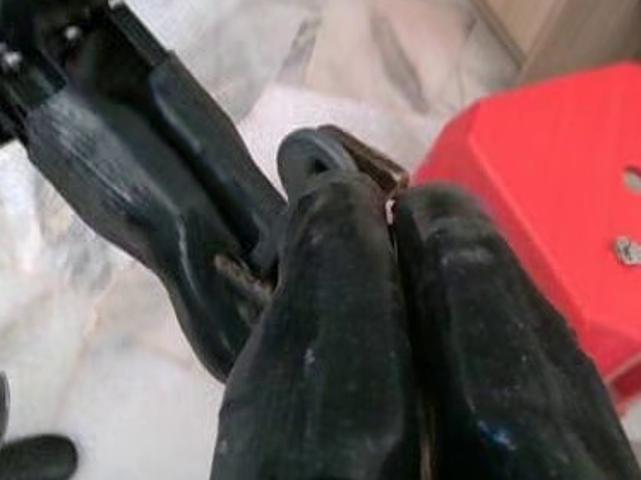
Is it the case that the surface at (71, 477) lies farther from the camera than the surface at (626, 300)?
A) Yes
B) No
A
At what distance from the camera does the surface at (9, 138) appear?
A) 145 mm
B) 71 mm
A
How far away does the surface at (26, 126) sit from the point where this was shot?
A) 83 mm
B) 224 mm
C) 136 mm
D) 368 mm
C
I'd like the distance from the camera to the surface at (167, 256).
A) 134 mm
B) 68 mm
A
